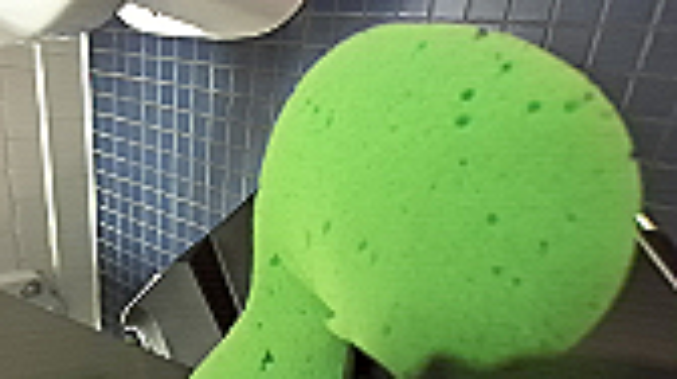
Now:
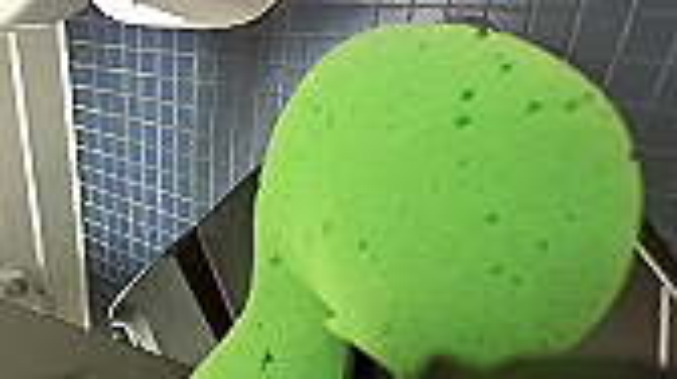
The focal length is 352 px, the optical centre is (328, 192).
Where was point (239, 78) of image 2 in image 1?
[256, 88]
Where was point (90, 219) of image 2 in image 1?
[105, 223]
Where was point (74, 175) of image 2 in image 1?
[90, 179]
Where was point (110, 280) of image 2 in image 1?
[123, 284]
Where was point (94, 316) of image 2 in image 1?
[106, 319]
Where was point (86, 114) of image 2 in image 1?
[105, 121]
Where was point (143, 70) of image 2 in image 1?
[162, 79]
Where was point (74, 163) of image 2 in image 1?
[91, 167]
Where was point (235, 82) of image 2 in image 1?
[251, 91]
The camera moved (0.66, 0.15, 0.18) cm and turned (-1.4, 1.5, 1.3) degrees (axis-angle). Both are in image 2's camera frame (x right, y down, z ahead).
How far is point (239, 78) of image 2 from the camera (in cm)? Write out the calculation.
Match in image 1: (256, 88)
Lens distortion: small
With the camera's turn undone = (256, 88) rotated by (1.4, -1.5, -1.3) degrees = (243, 80)
Disparity in x = 243 - 239 = 4 px, too small to triangulate
Depth by eye ≈ 67.3 cm
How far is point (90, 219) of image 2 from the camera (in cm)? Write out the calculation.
Match in image 1: (105, 223)
Lens distortion: small
With the camera's turn undone = (105, 223) rotated by (1.4, -1.5, -1.3) degrees = (93, 220)
Disparity in x = 93 - 90 = 3 px, too small to triangulate
Depth by eye ≈ 100.1 cm
